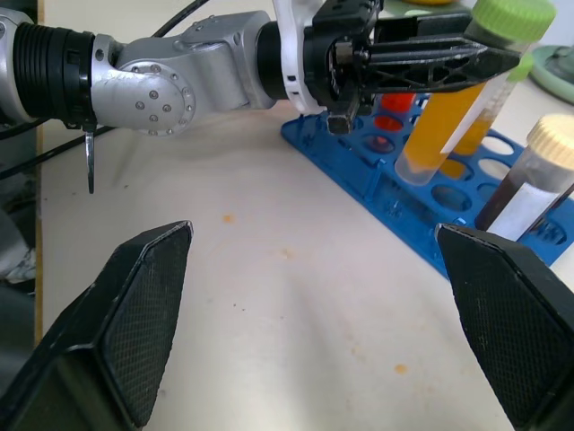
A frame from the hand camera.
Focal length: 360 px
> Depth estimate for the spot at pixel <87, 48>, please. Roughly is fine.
8 inches
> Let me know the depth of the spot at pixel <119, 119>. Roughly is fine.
9 inches
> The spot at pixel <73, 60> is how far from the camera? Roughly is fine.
8 inches
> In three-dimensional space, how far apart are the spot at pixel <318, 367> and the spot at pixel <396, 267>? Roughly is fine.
4 inches
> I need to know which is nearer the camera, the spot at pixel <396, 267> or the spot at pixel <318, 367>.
the spot at pixel <318, 367>
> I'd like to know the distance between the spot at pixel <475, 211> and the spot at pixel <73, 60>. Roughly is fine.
11 inches
